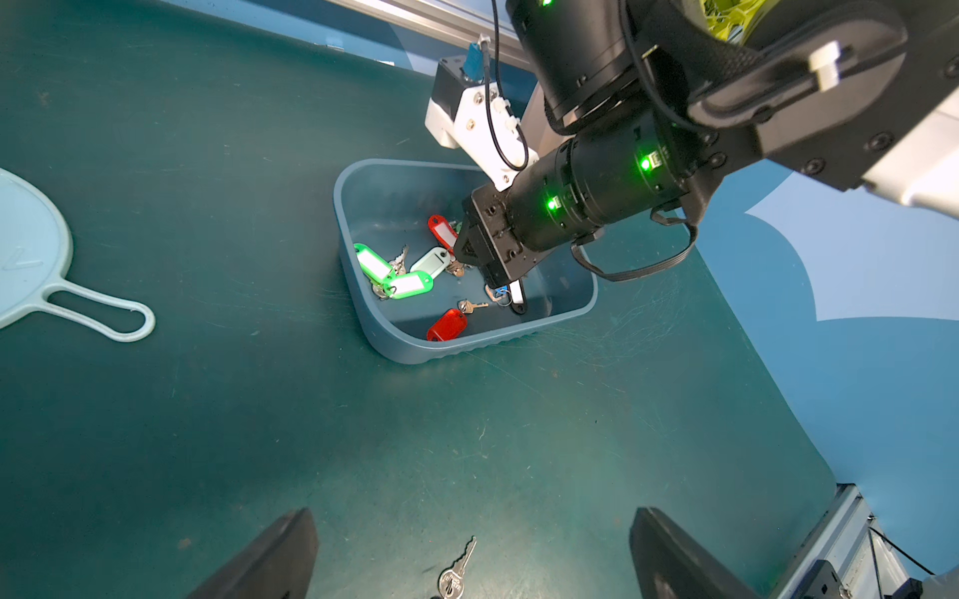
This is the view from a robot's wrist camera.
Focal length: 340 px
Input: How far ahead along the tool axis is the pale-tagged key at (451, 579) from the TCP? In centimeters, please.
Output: 7.1 cm.
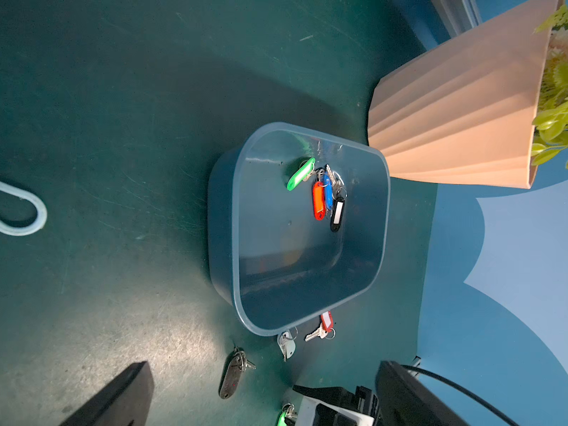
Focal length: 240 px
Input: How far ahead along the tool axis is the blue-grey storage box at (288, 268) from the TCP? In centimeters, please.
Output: 18.1 cm.
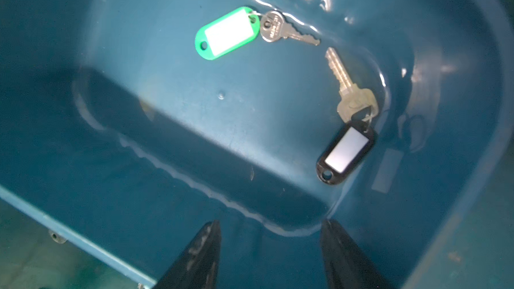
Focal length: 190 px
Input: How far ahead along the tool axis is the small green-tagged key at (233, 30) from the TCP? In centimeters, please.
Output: 8.6 cm.
